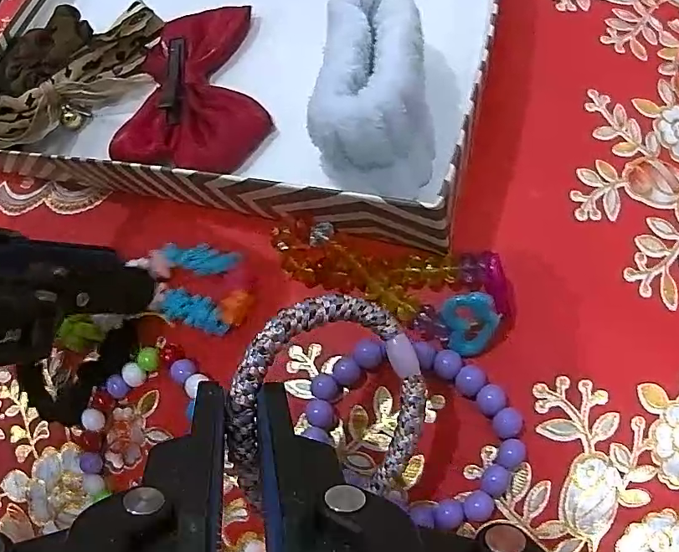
In the real scene, pixel x=170, y=518 and pixel x=632, y=506 are separated by 13.9cm, point to point.
In the real scene, pixel x=362, y=424 and pixel x=524, y=86 are separated by 14.6cm, point to point.
In the real scene, pixel x=445, y=251 and pixel x=352, y=51 are separated by 7.3cm, point to point.
